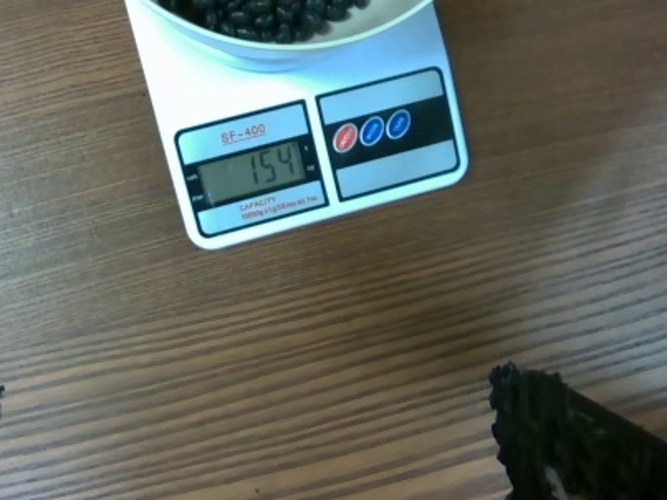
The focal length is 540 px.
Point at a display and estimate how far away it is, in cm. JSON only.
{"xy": [242, 176], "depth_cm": 27.0}
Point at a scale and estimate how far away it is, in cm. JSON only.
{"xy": [300, 144], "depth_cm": 27.2}
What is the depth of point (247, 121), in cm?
26.7
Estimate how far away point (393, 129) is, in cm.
27.6
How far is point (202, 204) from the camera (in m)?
0.269
